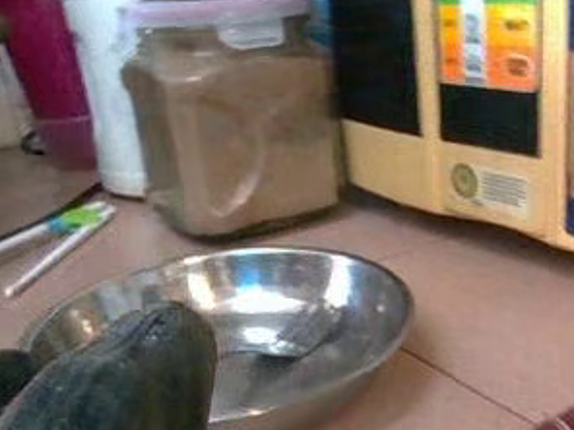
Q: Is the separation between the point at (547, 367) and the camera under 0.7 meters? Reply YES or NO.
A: YES
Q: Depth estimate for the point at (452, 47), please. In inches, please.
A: approximately 15.8 inches
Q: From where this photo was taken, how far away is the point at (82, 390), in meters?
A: approximately 0.072 meters
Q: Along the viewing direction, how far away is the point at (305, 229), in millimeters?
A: approximately 503 millimeters
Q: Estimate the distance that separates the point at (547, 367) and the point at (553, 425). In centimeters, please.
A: approximately 4.2 centimeters
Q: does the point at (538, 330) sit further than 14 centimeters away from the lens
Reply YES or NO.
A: YES
